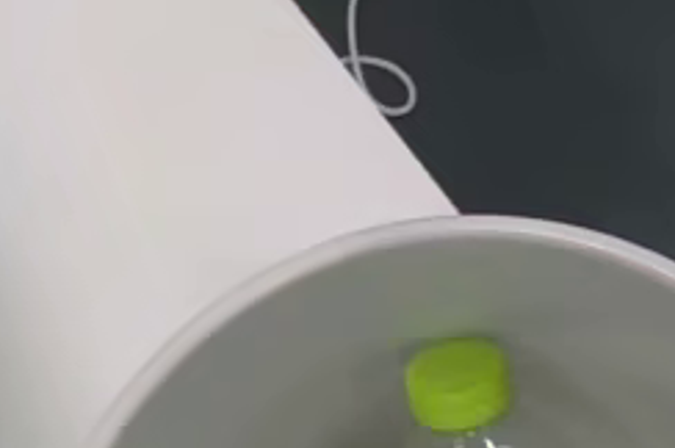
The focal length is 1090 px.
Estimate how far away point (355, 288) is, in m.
0.29
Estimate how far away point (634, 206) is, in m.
1.29
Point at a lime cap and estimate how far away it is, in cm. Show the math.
Location: (468, 380)
Edges: (407, 393), (510, 376)
Size in the image = √((510 - 407)² + (393 - 376)²) = 104 px
Real size ≈ 3.1 cm
Distance = focal length × real size / size in the image = 1090 × 3.1 / 104 = 32.5 cm
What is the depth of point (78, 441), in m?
0.51
